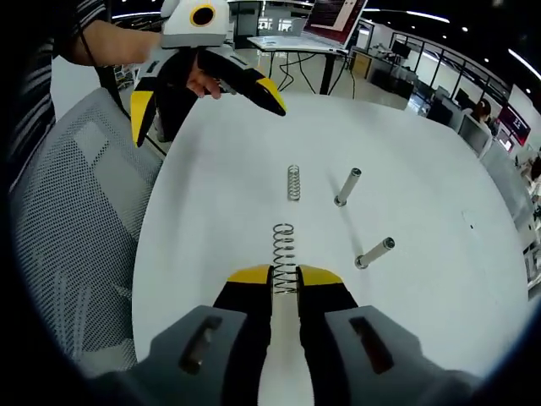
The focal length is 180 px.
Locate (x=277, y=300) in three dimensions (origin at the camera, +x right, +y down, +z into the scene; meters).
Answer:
(-0.001, 0.102, 0.151)

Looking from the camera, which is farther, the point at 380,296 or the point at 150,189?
the point at 150,189

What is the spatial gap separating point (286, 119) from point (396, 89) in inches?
198.52

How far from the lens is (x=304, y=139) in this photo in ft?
1.099

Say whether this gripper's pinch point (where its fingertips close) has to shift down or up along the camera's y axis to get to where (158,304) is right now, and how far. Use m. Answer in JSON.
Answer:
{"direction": "down", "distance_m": 0.051}

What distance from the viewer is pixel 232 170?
260mm

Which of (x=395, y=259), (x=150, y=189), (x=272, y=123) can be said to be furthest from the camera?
(x=272, y=123)

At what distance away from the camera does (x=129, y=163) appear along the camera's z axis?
0.621ft

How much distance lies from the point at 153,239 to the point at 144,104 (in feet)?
0.512

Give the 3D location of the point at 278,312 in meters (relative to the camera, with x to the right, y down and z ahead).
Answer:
(0.000, 0.111, 0.143)

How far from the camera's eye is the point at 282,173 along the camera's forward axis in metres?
0.266

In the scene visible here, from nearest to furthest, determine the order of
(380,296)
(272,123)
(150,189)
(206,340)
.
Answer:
(206,340) < (380,296) < (150,189) < (272,123)

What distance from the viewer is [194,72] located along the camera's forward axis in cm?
16.3

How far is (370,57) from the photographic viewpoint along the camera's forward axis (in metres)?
3.135

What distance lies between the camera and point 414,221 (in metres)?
0.231

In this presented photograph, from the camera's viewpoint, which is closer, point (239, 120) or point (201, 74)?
point (201, 74)

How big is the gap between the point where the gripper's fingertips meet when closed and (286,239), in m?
0.072

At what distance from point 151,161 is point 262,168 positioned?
0.611 feet

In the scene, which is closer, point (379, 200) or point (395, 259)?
point (395, 259)

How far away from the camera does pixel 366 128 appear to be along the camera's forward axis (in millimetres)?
411

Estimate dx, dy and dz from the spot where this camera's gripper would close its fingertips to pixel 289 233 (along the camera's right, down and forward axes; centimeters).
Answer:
(0.9, -1.8, 7.7)

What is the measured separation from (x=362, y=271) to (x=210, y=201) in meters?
0.204

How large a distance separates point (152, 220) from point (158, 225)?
0.014 m

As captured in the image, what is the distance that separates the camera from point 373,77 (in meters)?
3.481

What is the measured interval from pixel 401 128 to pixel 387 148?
7.91 inches

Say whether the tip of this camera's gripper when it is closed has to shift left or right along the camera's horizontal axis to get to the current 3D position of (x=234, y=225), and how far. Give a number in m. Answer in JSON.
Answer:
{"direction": "left", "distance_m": 0.055}

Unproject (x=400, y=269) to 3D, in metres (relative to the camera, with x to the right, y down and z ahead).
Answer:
(0.157, 0.096, 0.177)
